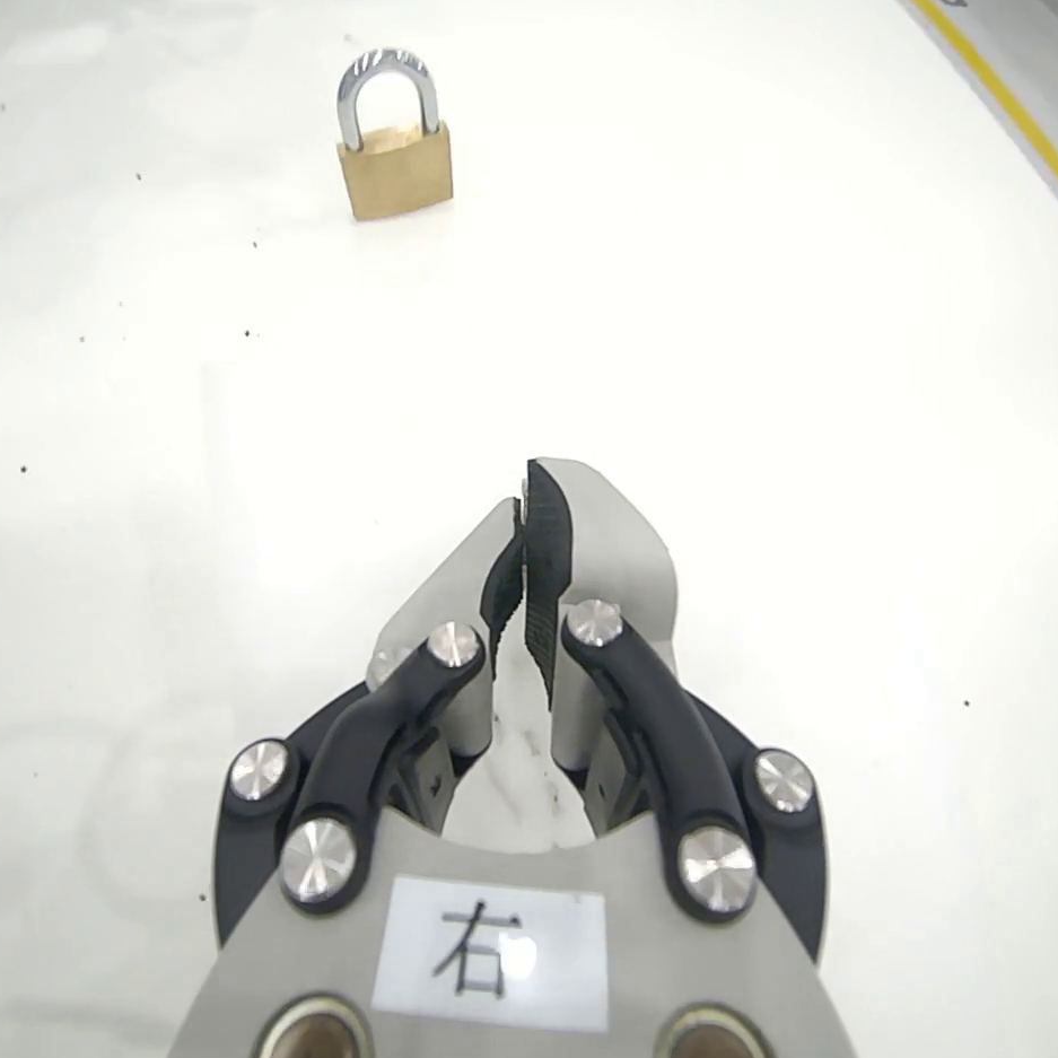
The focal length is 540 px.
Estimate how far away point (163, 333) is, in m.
0.210
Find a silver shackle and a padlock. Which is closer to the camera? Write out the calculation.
Silver shackle: pixel (382, 61), depth ~ 18.0 cm
Padlock: pixel (396, 168), depth ~ 21.3 cm
Depths: 18.0 < 21.3
Closer: silver shackle
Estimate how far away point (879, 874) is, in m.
0.152
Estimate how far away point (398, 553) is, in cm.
18.1
